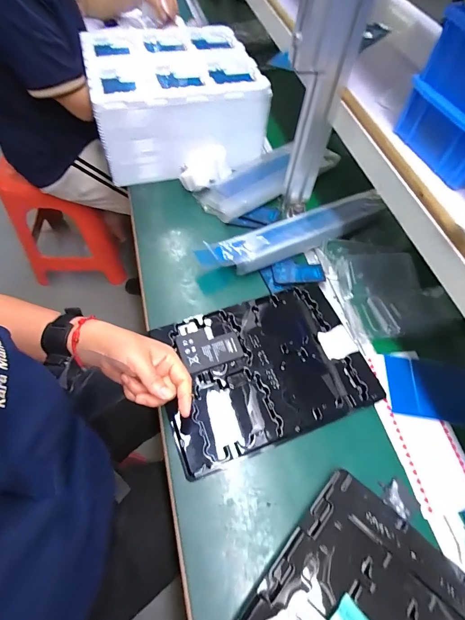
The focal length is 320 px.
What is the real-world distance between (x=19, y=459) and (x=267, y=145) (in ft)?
2.428

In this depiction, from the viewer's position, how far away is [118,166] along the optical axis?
0.610 meters

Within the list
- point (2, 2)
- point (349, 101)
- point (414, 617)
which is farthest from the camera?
point (2, 2)

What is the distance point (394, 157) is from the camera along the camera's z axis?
0.397 metres

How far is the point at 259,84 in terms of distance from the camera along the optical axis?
0.579m

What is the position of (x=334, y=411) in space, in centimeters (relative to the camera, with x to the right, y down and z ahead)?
(14.1, 13.9, 44.2)

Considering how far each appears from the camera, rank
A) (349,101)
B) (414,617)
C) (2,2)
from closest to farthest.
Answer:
1. (414,617)
2. (349,101)
3. (2,2)

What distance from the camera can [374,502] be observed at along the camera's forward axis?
0.375 metres

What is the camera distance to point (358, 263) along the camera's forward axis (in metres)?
0.557

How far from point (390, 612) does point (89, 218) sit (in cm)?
128.8

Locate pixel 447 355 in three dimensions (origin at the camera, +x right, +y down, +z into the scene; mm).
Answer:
(331, 70, 496)

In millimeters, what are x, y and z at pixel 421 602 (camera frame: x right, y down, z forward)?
(199, 307, 338)

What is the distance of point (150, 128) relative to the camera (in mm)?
582

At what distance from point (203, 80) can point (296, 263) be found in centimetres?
37.4

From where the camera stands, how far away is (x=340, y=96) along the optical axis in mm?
459

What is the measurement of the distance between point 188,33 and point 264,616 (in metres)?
0.983

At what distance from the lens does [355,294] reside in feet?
1.733

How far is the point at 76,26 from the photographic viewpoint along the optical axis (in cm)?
66.6

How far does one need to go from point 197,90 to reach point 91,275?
3.068 ft

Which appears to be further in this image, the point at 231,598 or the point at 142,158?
the point at 142,158

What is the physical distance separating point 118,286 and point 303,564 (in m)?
1.187

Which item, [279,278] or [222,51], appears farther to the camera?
[222,51]

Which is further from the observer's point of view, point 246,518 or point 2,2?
point 2,2
